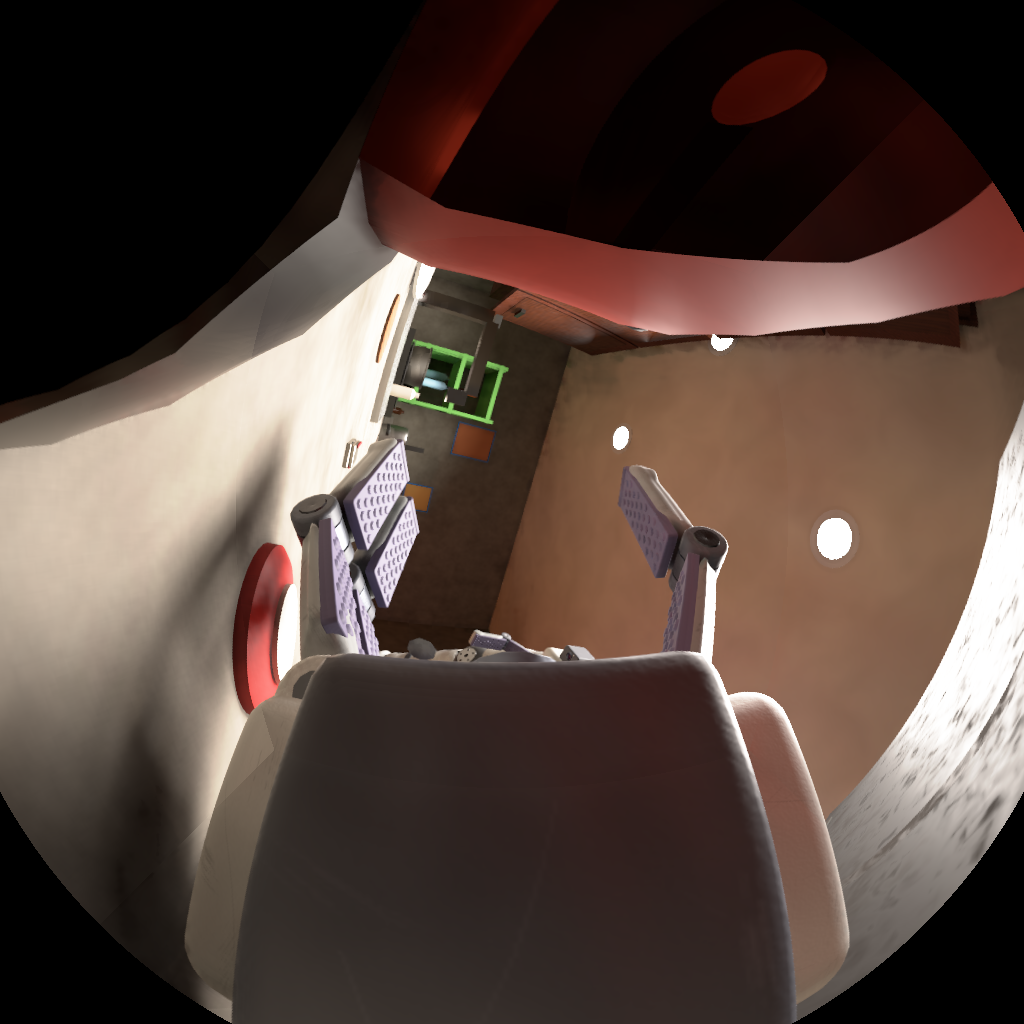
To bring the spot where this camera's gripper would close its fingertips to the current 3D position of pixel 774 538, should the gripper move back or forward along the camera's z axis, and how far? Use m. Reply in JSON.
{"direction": "forward", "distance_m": 1.250}

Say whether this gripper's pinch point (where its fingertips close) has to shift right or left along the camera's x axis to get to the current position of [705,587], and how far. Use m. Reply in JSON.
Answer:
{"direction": "right", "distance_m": 0.047}

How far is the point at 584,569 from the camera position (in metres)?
2.81

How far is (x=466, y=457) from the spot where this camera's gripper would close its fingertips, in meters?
3.59

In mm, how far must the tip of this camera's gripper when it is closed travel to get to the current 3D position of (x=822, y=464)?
1790

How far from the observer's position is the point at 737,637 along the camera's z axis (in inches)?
57.39

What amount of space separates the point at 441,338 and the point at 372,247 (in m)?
3.69

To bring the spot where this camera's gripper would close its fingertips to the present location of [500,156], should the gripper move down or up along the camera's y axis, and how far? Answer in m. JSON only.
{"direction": "up", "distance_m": 0.070}

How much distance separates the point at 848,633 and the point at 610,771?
5.712ft

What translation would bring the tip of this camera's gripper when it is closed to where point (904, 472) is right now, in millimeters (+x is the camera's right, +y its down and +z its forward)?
(1601, -157, 644)

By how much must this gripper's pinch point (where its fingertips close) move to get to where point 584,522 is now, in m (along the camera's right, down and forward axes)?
(0.612, 0.093, 2.801)

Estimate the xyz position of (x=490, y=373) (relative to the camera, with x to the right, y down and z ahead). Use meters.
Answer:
(-0.214, -1.376, 3.307)

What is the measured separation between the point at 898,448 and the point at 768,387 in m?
0.82

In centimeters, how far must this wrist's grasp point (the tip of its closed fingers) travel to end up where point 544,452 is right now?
379.6

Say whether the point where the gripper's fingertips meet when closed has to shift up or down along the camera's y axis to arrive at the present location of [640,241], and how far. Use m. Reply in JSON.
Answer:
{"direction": "up", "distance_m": 0.034}

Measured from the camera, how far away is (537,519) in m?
3.73

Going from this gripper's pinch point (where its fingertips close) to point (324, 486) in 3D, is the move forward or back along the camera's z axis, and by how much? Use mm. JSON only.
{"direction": "forward", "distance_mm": 111}

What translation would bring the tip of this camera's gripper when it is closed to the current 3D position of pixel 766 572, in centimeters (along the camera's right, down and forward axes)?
(124.3, 30.0, 125.9)

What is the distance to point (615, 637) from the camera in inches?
90.72

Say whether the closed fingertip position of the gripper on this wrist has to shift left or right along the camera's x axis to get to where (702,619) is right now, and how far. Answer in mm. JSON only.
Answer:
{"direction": "right", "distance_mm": 42}
